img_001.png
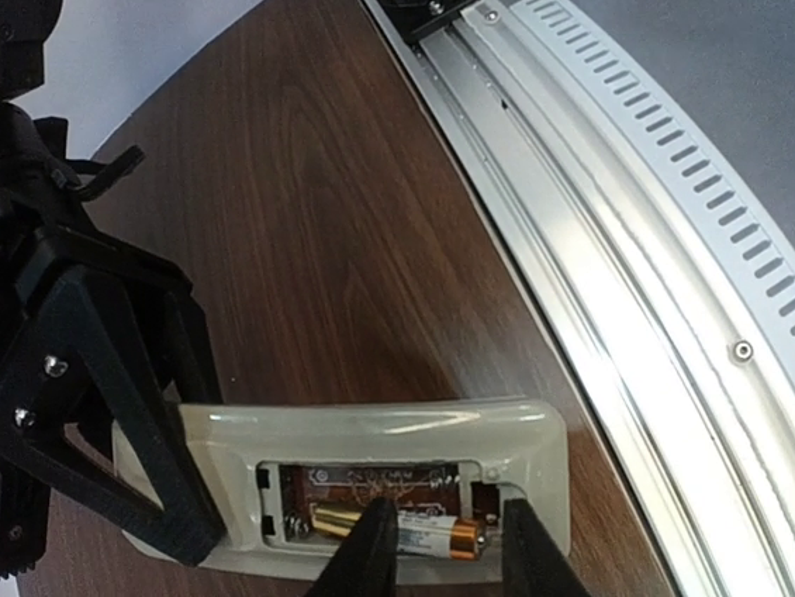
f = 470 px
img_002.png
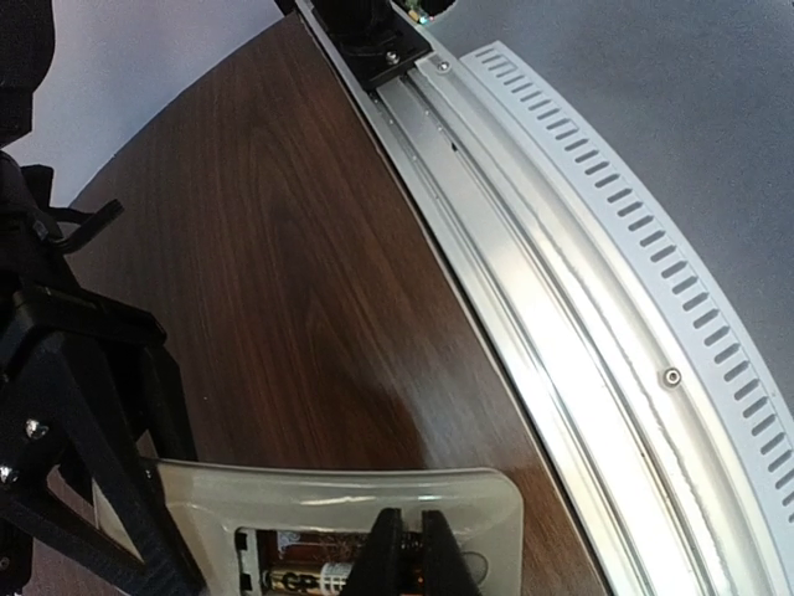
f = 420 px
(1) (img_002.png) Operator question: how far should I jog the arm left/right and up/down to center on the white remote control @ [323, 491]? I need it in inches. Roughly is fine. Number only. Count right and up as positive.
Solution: (-1, +0)
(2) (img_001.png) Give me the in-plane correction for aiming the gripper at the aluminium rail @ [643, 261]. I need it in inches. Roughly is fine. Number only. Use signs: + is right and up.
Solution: (+4, +0)
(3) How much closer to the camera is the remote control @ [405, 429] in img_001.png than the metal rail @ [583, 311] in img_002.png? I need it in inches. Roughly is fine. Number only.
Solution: 4
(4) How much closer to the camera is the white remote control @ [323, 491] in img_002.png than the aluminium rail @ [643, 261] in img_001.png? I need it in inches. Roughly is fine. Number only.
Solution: 5
